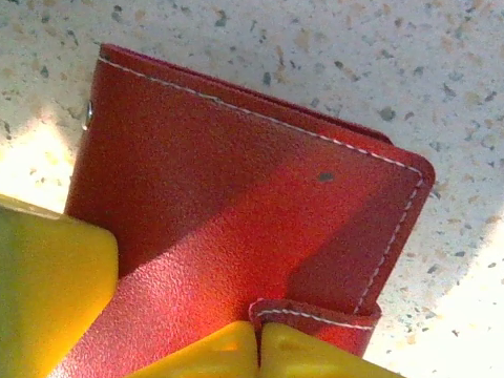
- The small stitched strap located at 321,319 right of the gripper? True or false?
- True.
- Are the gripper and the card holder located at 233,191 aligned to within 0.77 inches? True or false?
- False.
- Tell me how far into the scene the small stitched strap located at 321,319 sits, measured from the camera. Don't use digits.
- Four inches.
